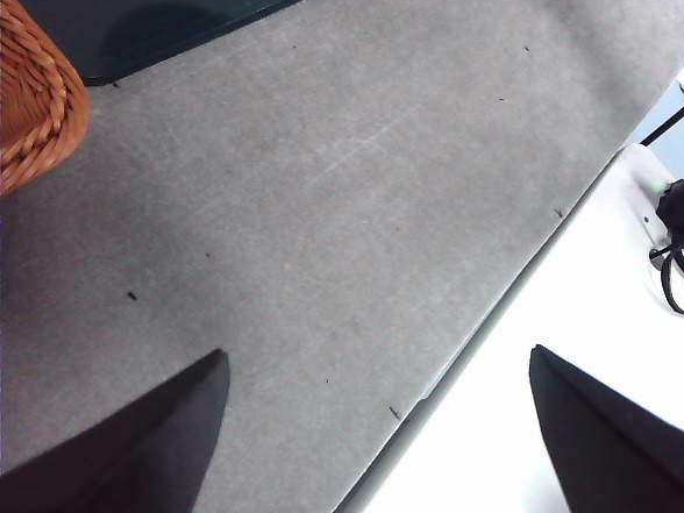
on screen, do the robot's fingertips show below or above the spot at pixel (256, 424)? above
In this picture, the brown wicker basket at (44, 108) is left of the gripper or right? left
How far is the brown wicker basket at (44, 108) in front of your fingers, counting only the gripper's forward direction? about 4.8 in
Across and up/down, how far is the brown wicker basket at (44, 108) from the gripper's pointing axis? 5.6 in to the left / 1.7 in up
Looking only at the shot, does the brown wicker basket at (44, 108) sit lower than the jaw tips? no
